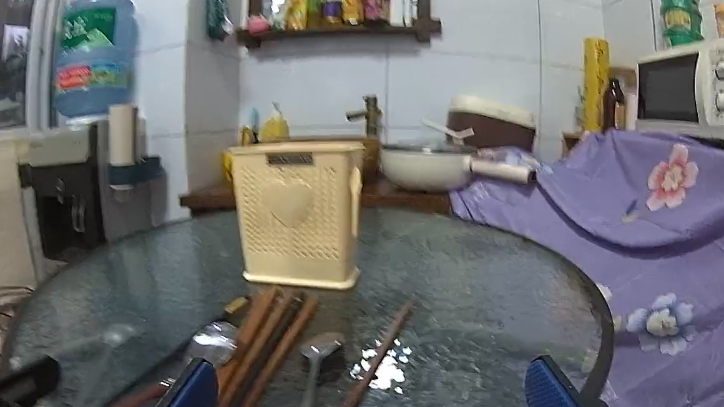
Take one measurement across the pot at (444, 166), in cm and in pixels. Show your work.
Actual size ≈ 11.6 cm
Edge pixels: (458, 145), (458, 188)
Size in pixels = 188 − 145 = 43 px
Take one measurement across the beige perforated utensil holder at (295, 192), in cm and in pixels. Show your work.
Actual size ≈ 13.8 cm
Edge pixels: (238, 215), (359, 215)
Size in pixels = 359 − 238 = 121 px
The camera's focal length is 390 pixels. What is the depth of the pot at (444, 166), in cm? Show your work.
Distance = focal length × actual size ÷ size in pixels = 390 × 11.6 ÷ 43 = 105.2 cm
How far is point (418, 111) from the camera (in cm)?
135.7
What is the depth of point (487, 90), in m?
1.307
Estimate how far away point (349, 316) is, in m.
0.372
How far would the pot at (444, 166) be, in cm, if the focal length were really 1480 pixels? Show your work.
Distance = focal length × actual size ÷ size in pixels = 1480 × 11.6 ÷ 43 = 399.3 cm
